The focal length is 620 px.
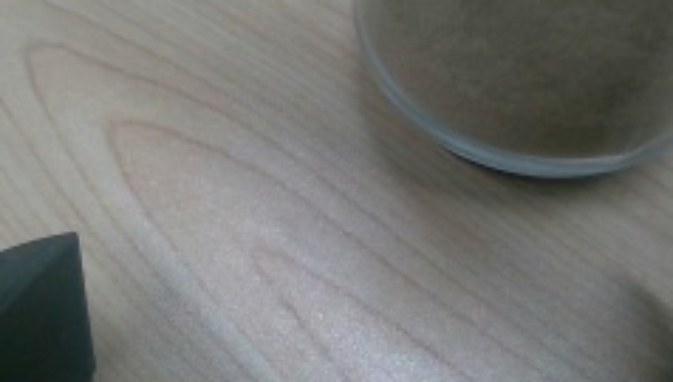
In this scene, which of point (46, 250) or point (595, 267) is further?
point (595, 267)

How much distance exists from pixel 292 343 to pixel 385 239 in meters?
0.019

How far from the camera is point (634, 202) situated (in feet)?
0.284

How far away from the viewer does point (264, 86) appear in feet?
0.315

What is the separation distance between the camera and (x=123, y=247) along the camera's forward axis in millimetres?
83

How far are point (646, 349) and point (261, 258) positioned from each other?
5.0 centimetres

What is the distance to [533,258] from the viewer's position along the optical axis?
8.3cm

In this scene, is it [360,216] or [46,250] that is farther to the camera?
[360,216]

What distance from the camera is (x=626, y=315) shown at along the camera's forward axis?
0.259ft

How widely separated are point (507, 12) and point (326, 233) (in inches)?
1.44

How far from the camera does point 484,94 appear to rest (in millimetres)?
73

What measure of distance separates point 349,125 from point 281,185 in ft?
0.046

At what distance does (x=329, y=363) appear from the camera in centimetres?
7.6

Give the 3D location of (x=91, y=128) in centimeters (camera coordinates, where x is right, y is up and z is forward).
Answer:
(-3.7, 0.9, 9.2)

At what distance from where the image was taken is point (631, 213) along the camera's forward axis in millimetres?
86

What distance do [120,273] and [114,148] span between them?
0.020 metres

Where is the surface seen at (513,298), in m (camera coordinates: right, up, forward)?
(0.023, -0.014, 0.080)

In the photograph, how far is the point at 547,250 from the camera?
8.3 centimetres

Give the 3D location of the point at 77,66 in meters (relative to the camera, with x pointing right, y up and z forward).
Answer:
(-0.041, 0.020, 0.098)

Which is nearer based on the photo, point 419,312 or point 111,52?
point 419,312

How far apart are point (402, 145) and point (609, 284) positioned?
0.111 ft
